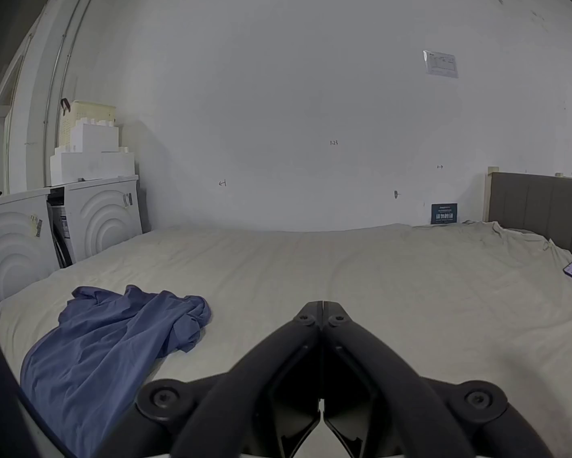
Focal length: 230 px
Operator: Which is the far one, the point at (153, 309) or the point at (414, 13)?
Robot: the point at (414, 13)
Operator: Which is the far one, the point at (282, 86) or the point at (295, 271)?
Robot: the point at (282, 86)
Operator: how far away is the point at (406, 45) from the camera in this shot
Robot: approx. 885 mm
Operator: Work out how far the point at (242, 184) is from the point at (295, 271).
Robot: approx. 733 mm
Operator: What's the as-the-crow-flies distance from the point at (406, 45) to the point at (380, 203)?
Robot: approx. 958 mm
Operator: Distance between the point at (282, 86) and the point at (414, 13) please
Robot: approx. 979 mm
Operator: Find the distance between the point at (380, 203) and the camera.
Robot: approx. 1157 mm
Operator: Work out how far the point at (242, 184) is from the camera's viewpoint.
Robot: approx. 1275 mm
